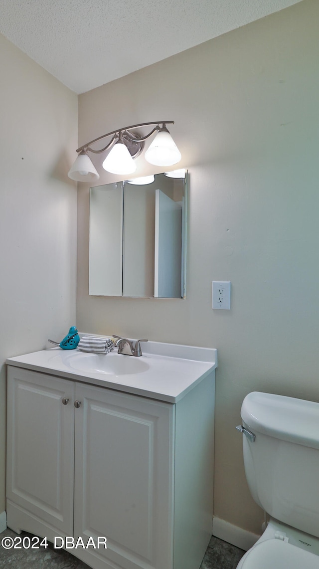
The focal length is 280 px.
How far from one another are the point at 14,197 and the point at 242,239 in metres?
1.11

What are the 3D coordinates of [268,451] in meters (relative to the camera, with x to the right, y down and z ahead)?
(0.36, 0.55, 0.93)

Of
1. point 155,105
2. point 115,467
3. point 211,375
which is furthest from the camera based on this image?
point 155,105

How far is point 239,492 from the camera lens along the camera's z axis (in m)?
1.24

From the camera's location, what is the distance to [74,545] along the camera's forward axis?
3.72ft

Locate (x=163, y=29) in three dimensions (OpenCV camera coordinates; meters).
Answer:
(0.02, -1.15, 1.28)

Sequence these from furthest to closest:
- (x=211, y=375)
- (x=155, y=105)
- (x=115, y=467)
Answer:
1. (x=155, y=105)
2. (x=211, y=375)
3. (x=115, y=467)

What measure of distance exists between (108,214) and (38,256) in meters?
0.45

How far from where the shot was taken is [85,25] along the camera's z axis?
128 cm

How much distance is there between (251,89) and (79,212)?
3.70ft

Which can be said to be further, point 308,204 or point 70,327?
point 70,327

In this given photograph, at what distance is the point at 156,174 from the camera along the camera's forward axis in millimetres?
1449

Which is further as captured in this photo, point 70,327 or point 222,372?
point 70,327

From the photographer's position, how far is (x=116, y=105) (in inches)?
63.1

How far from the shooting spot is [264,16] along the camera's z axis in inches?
47.1

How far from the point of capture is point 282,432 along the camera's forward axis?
2.88 ft

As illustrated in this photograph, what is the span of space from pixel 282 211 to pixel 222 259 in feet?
1.03

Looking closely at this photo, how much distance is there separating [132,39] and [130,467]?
182 centimetres

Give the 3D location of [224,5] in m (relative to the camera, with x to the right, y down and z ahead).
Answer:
(0.27, -1.15, 1.16)

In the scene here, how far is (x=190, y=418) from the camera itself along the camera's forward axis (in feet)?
3.39

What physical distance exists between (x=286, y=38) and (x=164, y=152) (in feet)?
2.16

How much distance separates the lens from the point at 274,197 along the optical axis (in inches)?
46.6
